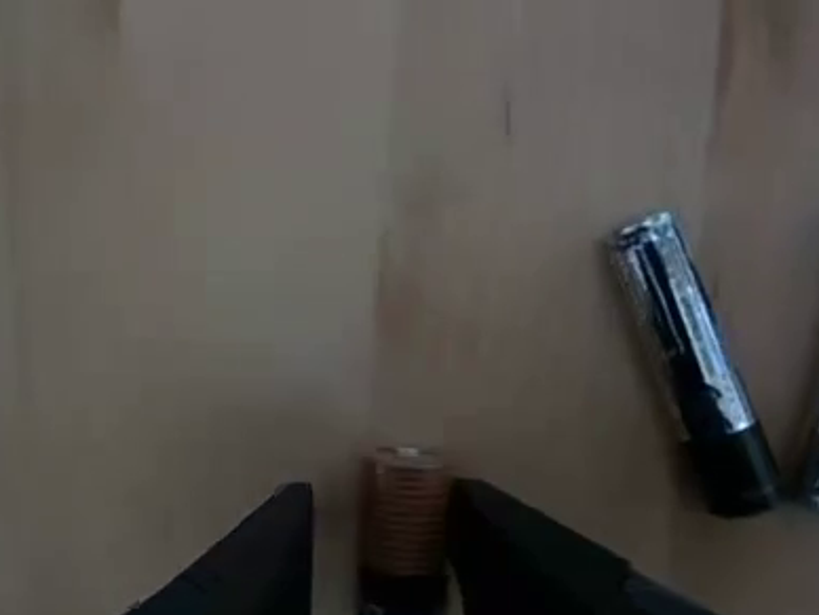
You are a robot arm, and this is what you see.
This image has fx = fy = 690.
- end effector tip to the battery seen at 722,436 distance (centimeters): 4.9
